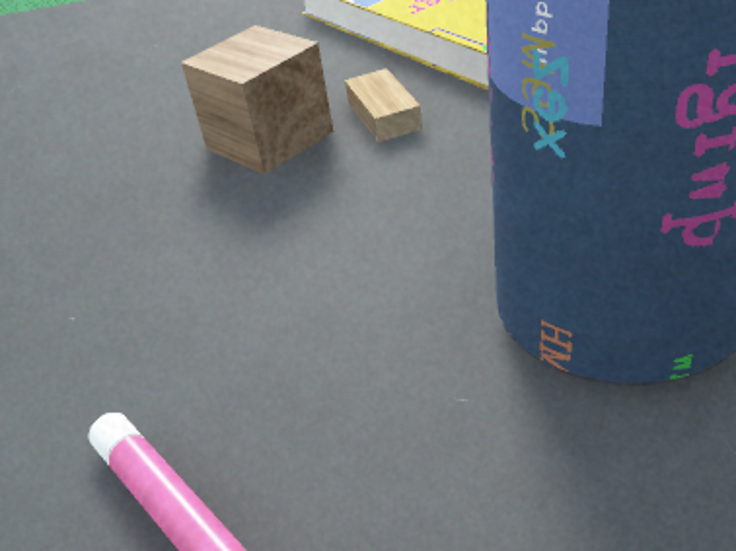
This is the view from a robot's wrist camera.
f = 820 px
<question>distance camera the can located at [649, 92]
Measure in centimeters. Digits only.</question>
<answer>15.3</answer>
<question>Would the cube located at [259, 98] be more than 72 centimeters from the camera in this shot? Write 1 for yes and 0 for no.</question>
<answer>0</answer>
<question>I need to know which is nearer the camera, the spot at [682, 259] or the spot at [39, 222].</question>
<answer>spot at [682, 259]</answer>
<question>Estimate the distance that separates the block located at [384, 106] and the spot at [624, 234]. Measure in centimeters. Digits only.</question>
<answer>16.2</answer>
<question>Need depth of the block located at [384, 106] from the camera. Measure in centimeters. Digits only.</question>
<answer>31.8</answer>
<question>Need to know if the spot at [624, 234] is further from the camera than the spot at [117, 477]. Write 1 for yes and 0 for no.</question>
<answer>0</answer>
